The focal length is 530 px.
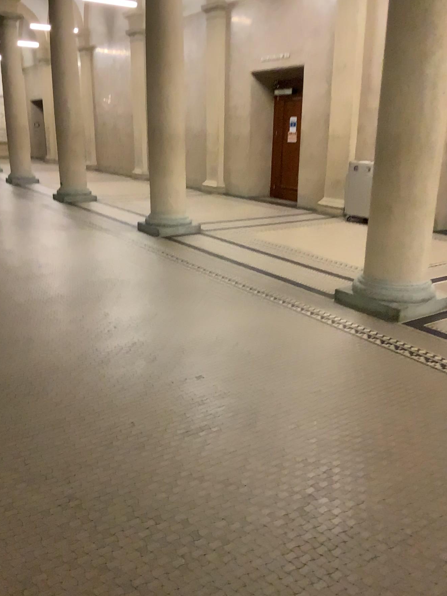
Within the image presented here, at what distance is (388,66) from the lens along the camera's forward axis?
161 inches

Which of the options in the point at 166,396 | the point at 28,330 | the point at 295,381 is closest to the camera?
the point at 166,396

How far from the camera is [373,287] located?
14.7 ft

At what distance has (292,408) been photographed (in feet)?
9.71

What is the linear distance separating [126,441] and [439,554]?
144cm

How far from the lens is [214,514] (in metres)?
2.14

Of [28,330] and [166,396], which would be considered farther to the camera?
[28,330]

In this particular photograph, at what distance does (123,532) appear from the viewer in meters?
2.04

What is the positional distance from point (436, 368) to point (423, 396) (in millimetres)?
442

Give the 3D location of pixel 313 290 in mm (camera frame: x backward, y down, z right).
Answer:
(-4987, -72, 836)

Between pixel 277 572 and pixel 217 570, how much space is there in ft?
0.69

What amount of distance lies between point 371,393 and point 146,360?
142 cm

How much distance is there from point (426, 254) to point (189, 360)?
2.32 metres

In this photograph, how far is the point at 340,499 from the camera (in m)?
2.25

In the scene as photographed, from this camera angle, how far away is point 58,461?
2.45 meters

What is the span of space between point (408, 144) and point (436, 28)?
843mm

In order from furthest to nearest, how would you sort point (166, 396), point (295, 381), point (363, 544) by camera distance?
point (295, 381)
point (166, 396)
point (363, 544)

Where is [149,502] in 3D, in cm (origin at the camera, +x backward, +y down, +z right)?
(-221, 84, -30)

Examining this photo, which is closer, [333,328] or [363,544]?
[363,544]

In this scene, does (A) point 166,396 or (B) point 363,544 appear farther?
(A) point 166,396

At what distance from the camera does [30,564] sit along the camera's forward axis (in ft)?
6.19

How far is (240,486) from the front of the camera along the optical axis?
231cm

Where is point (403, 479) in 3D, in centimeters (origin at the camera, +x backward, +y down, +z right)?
(-238, 80, 80)
